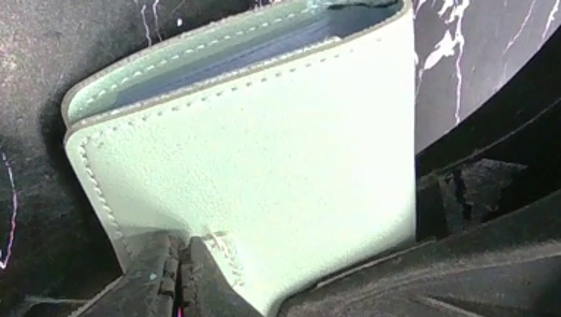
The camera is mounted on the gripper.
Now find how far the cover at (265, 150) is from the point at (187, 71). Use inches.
0.9 in
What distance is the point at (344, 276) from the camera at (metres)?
0.167 m
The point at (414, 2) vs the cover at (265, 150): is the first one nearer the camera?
no
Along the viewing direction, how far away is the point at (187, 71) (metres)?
0.129 m
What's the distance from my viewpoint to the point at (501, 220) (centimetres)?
16.1 cm
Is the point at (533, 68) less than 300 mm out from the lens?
yes
